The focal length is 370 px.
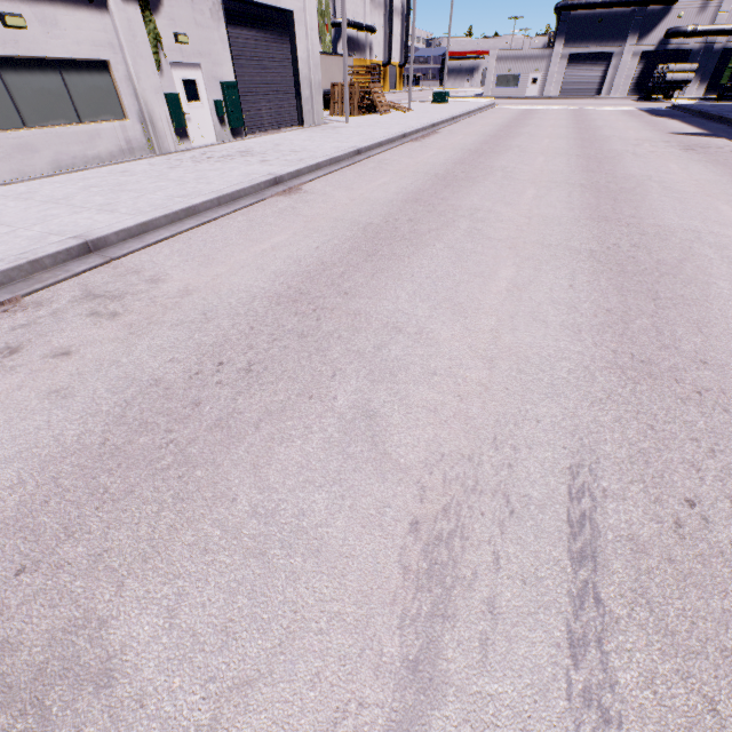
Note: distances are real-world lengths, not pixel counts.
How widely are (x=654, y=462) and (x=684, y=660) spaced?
1.24 m

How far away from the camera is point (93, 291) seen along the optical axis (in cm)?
476

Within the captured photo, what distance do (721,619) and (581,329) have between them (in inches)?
107

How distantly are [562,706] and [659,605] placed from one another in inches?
29.9

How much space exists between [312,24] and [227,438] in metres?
23.5

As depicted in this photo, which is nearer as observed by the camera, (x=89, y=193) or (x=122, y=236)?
(x=122, y=236)

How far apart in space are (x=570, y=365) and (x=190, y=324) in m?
3.96

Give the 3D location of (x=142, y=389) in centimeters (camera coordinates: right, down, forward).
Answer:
(-197, 21, 322)

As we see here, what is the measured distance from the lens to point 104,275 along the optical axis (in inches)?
203

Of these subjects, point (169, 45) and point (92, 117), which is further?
point (169, 45)

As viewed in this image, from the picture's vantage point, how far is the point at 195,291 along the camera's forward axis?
4.73m

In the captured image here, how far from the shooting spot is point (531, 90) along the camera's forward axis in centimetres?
5022

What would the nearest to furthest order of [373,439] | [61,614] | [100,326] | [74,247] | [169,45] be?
[61,614] → [373,439] → [100,326] → [74,247] → [169,45]

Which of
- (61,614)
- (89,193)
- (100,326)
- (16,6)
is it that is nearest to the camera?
(61,614)

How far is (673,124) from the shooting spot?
830 inches

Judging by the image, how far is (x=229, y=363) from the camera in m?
3.52

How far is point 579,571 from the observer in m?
2.01

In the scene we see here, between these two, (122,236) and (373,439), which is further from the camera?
(122,236)

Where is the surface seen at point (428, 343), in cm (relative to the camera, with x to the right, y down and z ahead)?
(64, -23, 375)

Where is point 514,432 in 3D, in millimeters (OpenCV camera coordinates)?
(1130, 511, 2793)

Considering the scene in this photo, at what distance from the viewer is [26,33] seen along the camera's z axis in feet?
29.6

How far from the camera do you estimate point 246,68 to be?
15.8 m

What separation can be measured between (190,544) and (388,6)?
97175 millimetres
